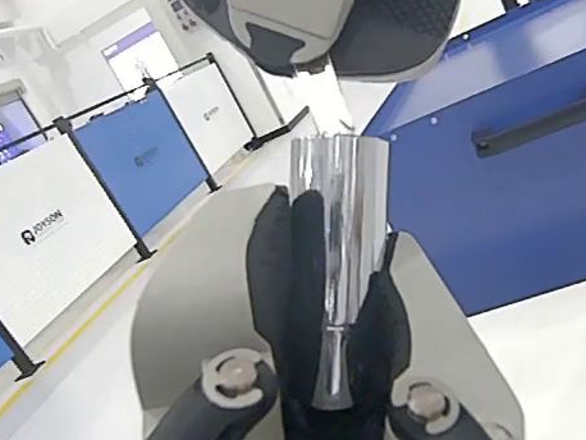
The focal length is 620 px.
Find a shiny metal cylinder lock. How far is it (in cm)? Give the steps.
Location: (343, 191)
Endpoints: (338, 133), (338, 408)
Size in pixels = 408 - 133 = 275 px
Physical size: about 5.1 cm
Depth = focal length * physical size / size in pixels = 620 * 5.1 / 275 = 11.5 cm
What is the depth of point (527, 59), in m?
0.694
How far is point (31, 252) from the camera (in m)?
3.752
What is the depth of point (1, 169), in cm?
371.2
